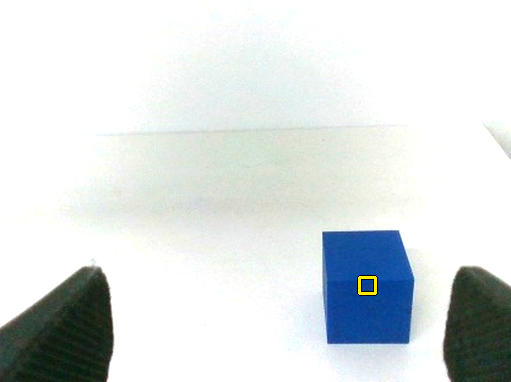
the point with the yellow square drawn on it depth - 32 centimeters.
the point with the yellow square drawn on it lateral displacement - Right 6 centimeters.
